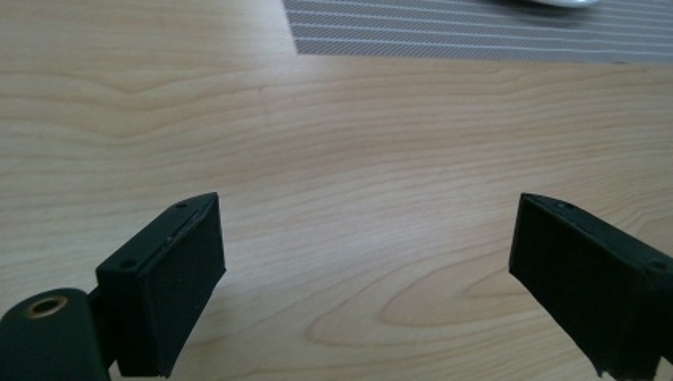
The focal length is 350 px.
Judging by eye, the striped placemat at (476, 40) is 9.7 inches from the camera.
The surface at (419, 146) is at a depth of 7.0 inches.
Taking depth into account, the surface at (308, 294) and the striped placemat at (476, 40) are 8.6 inches apart.
In the comparison between the surface at (572, 257) and the surface at (78, 192), the closer to the camera is the surface at (572, 257).
The additional distance from the camera to the surface at (308, 294), beyond the surface at (162, 265), is 2.4 inches.
